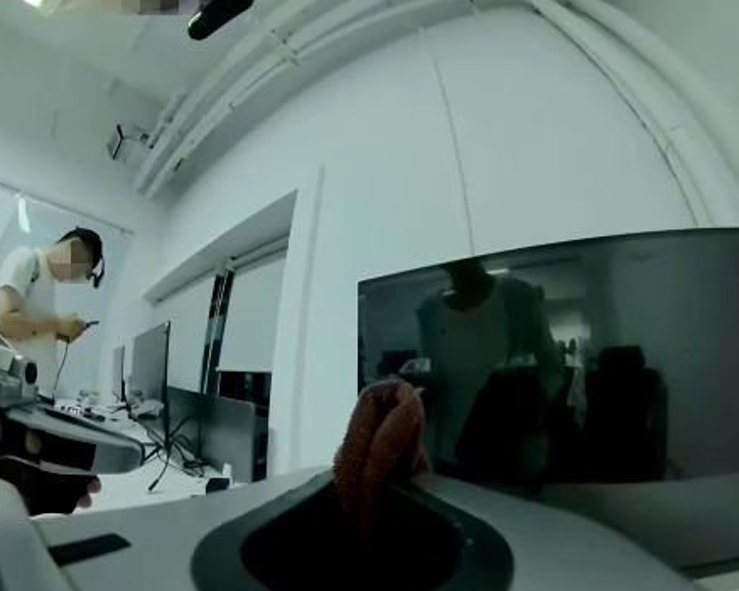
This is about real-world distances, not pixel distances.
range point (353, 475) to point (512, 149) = 0.771 m
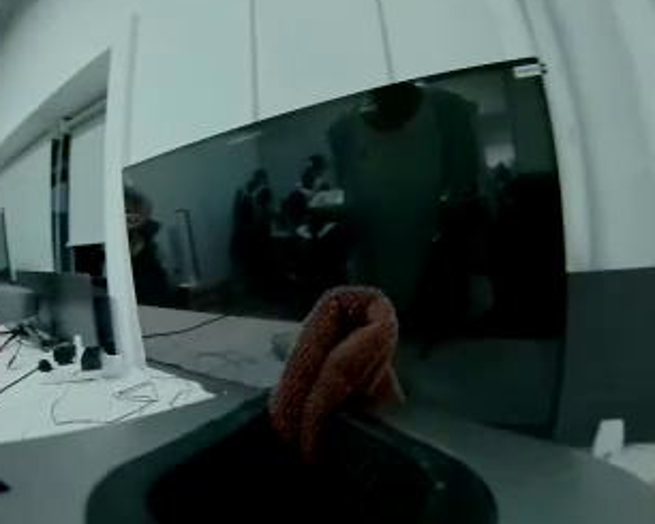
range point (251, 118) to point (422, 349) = 0.595 m
